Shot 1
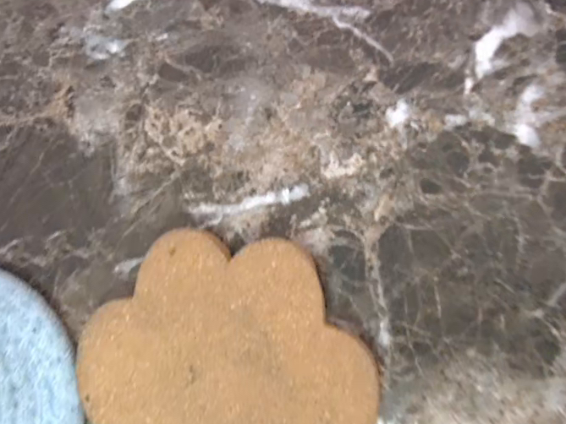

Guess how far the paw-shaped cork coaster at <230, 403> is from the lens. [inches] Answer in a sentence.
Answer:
The z-distance from the camera to the paw-shaped cork coaster at <230, 403> is 8.2 inches.
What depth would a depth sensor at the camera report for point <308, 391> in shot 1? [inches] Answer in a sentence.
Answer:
The camera sees point <308, 391> in shot 1 at a depth of 7.9 inches.
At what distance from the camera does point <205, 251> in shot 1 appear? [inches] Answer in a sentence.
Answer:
Point <205, 251> in shot 1 appears at a camera distance of 8.3 inches.
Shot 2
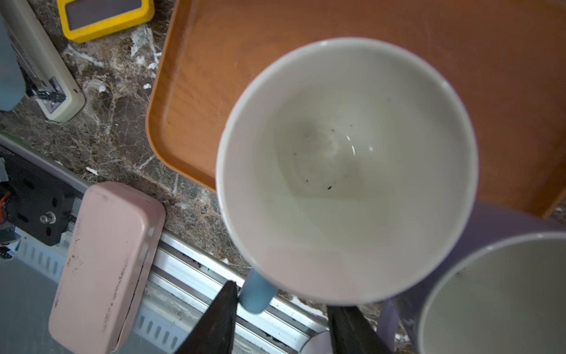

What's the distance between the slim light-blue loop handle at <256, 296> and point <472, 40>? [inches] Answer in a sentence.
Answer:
The 3D distance between the slim light-blue loop handle at <256, 296> and point <472, 40> comes to 8.1 inches.
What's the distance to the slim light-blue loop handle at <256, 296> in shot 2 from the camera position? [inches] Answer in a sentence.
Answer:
The depth of the slim light-blue loop handle at <256, 296> in shot 2 is 3.4 inches.
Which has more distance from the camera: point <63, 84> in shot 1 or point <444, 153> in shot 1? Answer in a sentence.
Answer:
Comparing point <444, 153> in shot 1 with point <63, 84> in shot 1, the object at greater depth is point <63, 84> in shot 1.
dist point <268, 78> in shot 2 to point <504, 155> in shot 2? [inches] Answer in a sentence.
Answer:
Point <504, 155> in shot 2 lies at a distance from point <268, 78> in shot 2 of about 7.4 inches.
